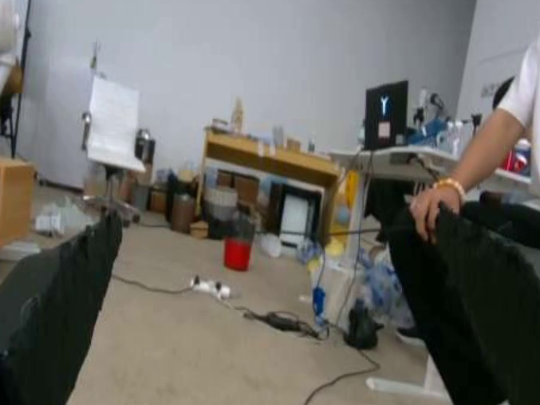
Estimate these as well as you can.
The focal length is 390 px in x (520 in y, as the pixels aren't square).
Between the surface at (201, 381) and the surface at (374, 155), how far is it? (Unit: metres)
1.20
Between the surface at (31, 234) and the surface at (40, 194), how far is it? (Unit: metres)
1.43
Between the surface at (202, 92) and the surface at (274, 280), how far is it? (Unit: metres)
2.43
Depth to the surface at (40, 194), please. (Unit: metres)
3.50
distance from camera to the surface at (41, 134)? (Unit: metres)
4.08
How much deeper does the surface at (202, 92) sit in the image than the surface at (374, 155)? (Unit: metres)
2.58
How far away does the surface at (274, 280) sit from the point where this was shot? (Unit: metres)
2.74
